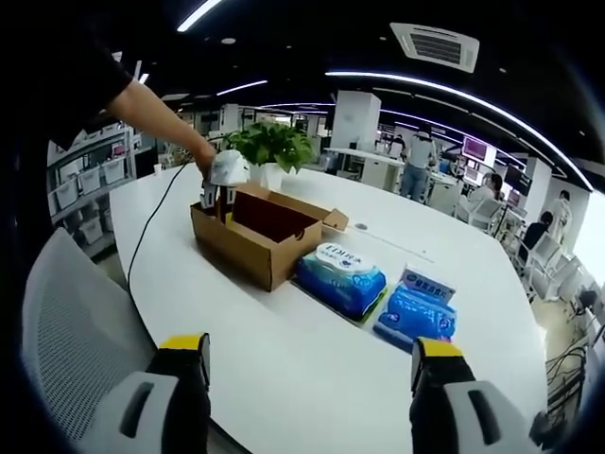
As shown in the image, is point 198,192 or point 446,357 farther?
point 198,192

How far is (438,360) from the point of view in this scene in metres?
0.070

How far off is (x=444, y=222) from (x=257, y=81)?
576.6cm

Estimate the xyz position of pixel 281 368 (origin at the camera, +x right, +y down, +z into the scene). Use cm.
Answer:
(-4.0, 16.5, 22.8)

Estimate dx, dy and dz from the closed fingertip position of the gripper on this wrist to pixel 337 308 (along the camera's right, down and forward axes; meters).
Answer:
(0.033, 0.054, 0.200)

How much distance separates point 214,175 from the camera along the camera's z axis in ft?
1.121

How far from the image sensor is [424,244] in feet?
1.867

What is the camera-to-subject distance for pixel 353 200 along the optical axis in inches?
33.04

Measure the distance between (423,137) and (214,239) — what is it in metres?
2.832

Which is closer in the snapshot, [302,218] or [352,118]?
[302,218]

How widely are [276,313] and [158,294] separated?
0.237 m

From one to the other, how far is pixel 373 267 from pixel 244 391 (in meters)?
0.282

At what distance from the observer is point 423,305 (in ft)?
0.875

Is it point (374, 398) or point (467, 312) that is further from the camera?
point (467, 312)

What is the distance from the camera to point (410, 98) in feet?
13.061

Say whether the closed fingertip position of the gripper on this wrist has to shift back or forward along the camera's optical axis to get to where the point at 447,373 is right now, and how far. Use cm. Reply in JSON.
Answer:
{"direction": "back", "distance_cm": 6.9}

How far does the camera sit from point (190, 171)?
1.150 m

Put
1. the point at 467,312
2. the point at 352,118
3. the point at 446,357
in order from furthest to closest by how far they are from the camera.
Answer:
the point at 352,118 > the point at 467,312 > the point at 446,357

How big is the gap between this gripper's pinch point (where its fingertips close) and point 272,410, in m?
0.161

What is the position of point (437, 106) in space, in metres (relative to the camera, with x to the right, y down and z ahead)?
(3.575, -3.935, 3.779)

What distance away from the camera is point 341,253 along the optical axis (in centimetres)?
35.8

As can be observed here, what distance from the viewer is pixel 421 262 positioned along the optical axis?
478 millimetres

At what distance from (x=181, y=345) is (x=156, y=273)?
1.211ft

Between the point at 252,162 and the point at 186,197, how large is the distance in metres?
0.327

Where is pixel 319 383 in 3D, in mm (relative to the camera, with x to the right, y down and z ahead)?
(11, 180, 214)

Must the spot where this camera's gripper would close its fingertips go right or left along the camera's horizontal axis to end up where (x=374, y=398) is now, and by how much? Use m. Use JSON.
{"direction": "right", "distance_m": 0.072}

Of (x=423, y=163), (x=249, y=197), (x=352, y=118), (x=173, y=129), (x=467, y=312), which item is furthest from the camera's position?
(x=352, y=118)
